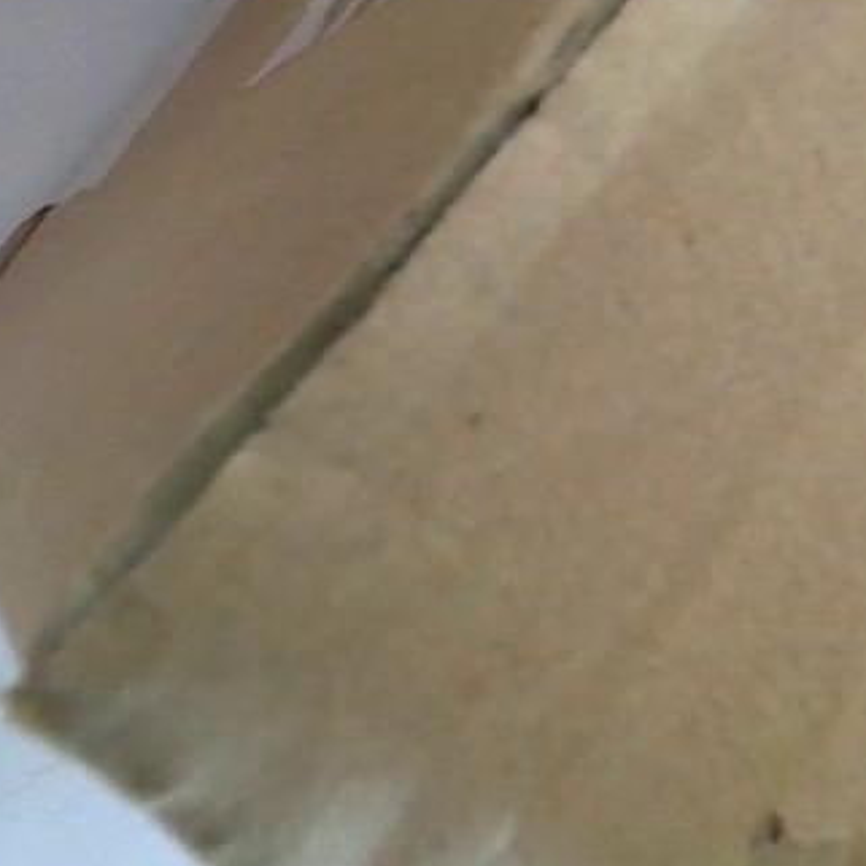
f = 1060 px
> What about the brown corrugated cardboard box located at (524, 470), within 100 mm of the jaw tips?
yes
